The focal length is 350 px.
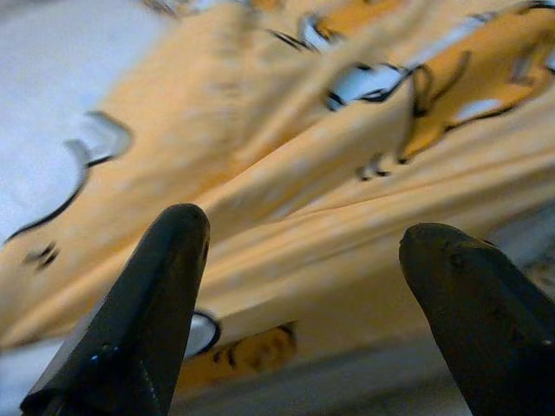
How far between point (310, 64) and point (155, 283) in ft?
0.921

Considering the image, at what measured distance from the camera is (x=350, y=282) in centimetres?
28.5

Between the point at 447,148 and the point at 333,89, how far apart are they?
0.340 ft

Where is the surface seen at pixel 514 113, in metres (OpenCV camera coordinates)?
(0.184, -0.072, 0.270)

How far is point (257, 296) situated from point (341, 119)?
0.158m

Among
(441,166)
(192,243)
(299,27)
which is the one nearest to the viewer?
(192,243)

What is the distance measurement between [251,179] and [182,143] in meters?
0.062

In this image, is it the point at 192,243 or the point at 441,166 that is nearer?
the point at 192,243

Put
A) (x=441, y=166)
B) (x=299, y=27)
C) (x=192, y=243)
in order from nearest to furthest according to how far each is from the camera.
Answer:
(x=192, y=243)
(x=441, y=166)
(x=299, y=27)

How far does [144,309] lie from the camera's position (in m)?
0.061

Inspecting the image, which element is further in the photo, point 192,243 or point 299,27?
point 299,27

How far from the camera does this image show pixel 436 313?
3.43 inches

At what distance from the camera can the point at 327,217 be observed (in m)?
0.275

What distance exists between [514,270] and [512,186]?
23.2cm

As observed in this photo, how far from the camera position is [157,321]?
0.208 feet

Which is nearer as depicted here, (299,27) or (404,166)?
(404,166)

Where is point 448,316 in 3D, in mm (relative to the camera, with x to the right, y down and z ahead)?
(40, 26, 81)

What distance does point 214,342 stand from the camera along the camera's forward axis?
0.286m

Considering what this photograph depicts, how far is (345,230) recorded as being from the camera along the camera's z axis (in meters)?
0.272

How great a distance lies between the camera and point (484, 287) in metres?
0.069

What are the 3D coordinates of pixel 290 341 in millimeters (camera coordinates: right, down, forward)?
(11, 122, 314)

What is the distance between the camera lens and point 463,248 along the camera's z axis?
79 millimetres

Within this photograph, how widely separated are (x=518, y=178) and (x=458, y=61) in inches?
4.02
